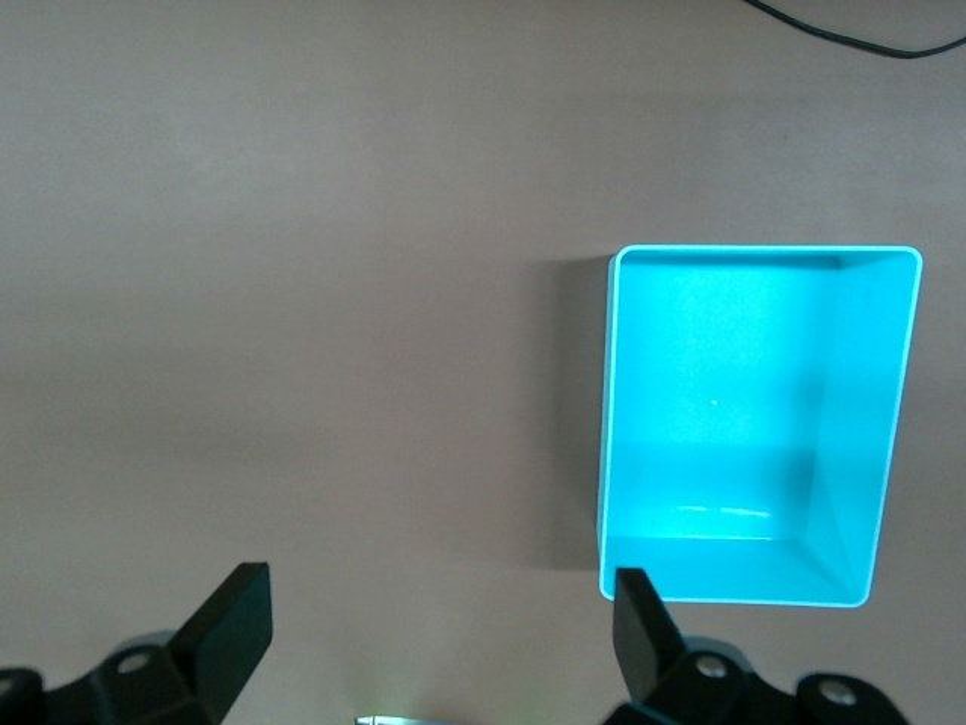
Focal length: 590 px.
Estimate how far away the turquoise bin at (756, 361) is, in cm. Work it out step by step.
True size: about 31.1 cm
Edges: (750, 601), (766, 246)
Size in pixels = sqrt((766 - 750)^2 + (601 - 246)^2) = 355 px
Depth = focal length * true size / size in pixels = 590 * 31.1 / 355 = 51.7 cm
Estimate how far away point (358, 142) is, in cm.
52.1
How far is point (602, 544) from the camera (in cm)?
51.7
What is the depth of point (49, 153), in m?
0.540
